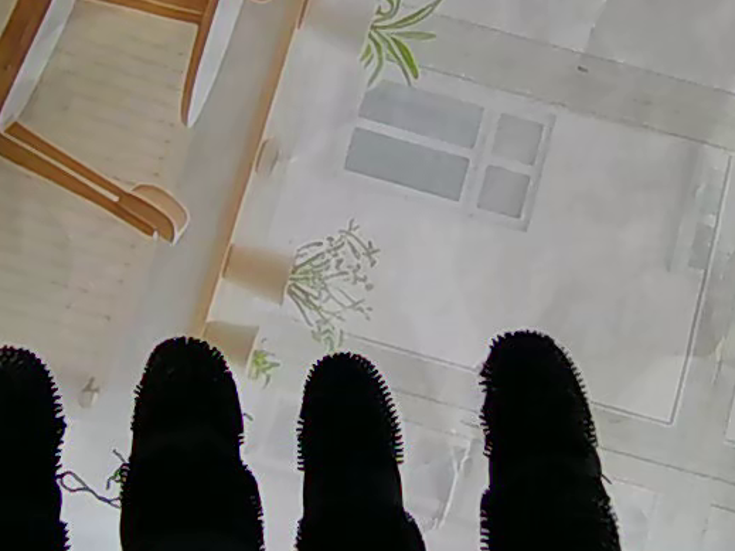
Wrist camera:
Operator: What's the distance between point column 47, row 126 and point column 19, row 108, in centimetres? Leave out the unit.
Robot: 2.3
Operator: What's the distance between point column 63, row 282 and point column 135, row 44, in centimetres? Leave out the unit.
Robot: 18.7
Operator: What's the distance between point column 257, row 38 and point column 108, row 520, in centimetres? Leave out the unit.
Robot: 36.6
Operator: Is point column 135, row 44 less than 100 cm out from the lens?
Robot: yes
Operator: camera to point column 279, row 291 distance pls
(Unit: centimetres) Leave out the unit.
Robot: 59.2
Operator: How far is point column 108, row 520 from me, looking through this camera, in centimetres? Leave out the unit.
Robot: 54.1
